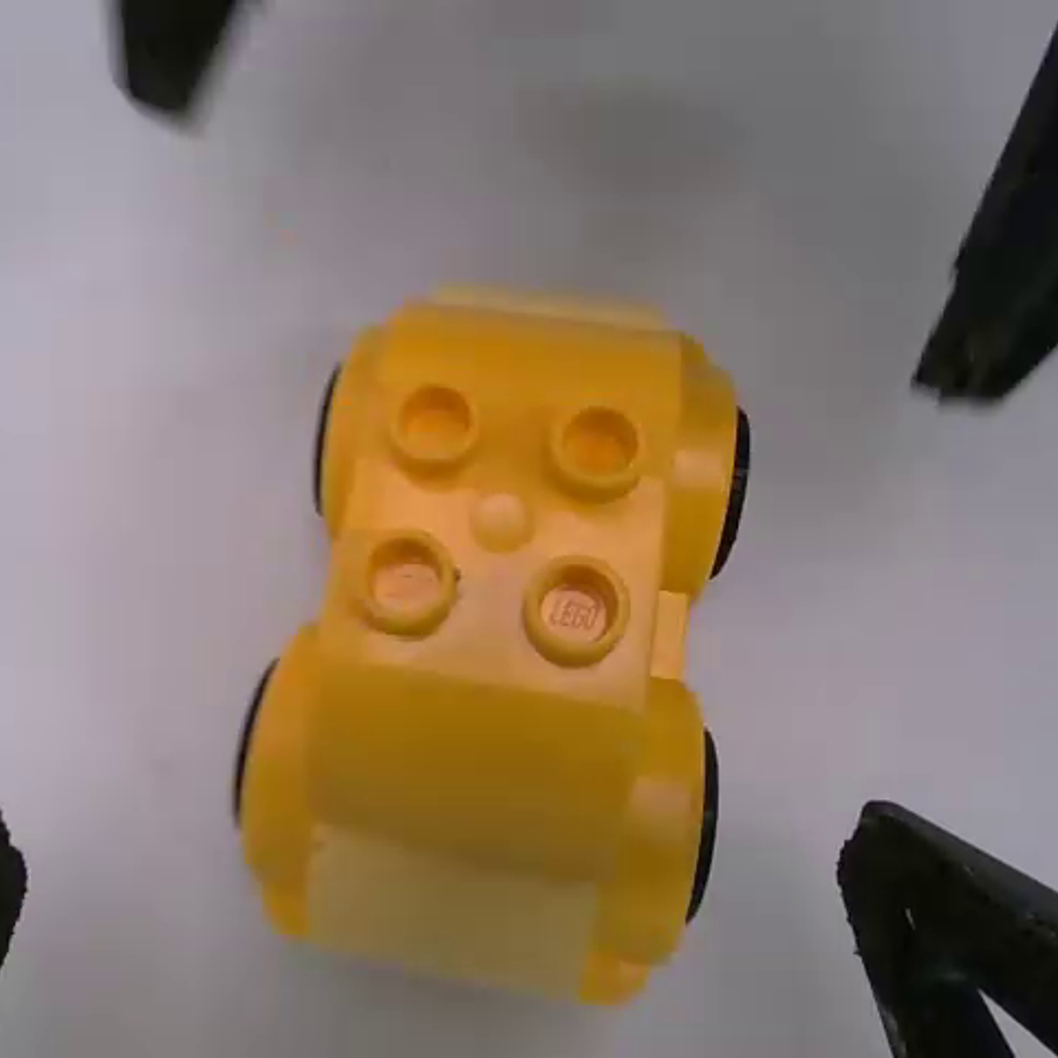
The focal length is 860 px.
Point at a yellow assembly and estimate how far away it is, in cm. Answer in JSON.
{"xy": [479, 759], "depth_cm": 8.0}
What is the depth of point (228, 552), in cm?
14.3
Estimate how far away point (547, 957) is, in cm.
9.0
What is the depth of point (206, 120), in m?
0.170
